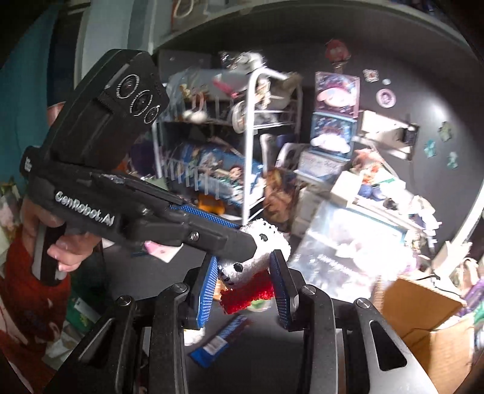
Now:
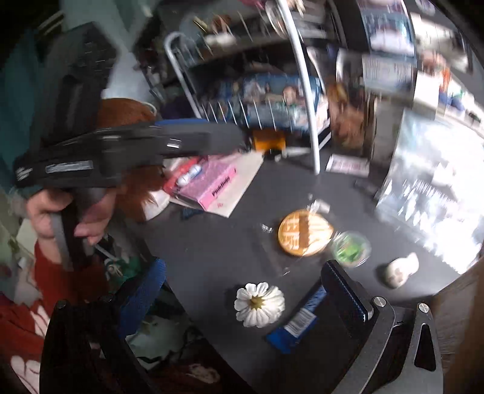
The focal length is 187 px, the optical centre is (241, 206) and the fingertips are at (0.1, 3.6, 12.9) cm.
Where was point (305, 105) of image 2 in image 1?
[243, 186]
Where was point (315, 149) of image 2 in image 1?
[244, 220]
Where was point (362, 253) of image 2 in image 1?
[265, 303]
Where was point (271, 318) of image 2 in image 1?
[194, 340]
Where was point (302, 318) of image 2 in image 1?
[216, 343]
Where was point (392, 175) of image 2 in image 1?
[302, 249]
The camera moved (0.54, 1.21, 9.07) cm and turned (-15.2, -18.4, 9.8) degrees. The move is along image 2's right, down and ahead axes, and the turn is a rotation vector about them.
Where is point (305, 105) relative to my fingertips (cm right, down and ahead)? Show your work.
Match in image 1: (243, 186)
Lens distortion: too large to triangulate
Estimated depth ≈ 24.0 cm
Right of the camera ≈ 9.7 cm
Down from the camera ≈ -15.2 cm
From the fingertips = (right, down, depth) - fingertips = (9.7, -15.2, 24.0) - (0.1, 3.6, 12.9) = (9.6, -18.8, 11.1) cm
Is that point where the fingertips would close? no
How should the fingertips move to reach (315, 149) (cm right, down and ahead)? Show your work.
Match in image 1: (244, 220)
Lens distortion: too large to triangulate
Estimated depth ≈ 29.2 cm
Right of the camera ≈ 12.7 cm
Down from the camera ≈ -9.8 cm
From the fingertips = (right, down, depth) - fingertips = (12.7, -9.8, 29.2) - (0.1, 3.6, 12.9) = (12.6, -13.4, 16.3) cm
Is that point where the fingertips would close? no
